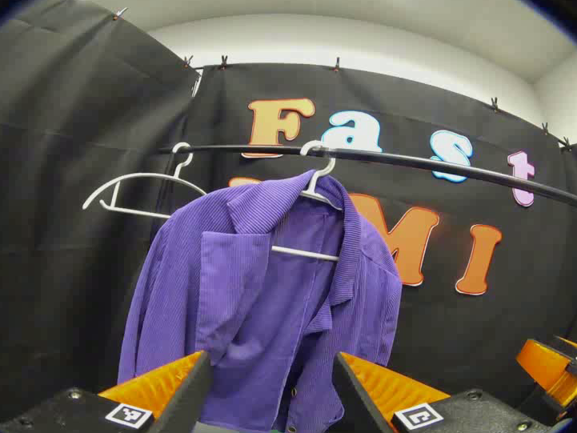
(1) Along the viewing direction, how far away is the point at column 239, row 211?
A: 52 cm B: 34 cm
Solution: B
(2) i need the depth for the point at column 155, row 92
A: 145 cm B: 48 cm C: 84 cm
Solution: C
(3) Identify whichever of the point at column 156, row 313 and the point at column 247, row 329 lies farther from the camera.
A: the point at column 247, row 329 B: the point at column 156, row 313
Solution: A
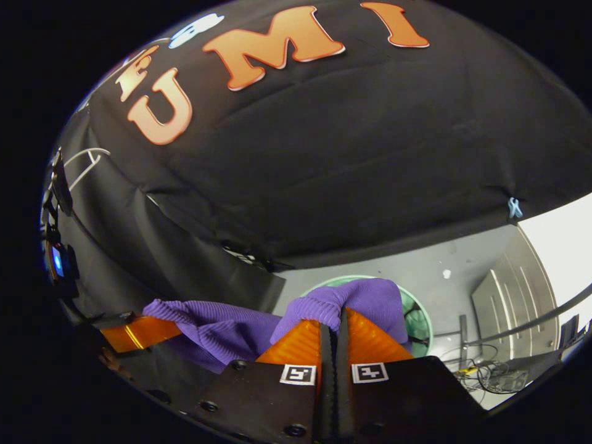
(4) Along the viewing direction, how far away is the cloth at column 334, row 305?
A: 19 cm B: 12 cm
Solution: B
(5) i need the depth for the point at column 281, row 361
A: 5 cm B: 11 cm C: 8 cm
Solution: C
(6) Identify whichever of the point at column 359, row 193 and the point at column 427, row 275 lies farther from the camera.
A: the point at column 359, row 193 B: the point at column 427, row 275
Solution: B
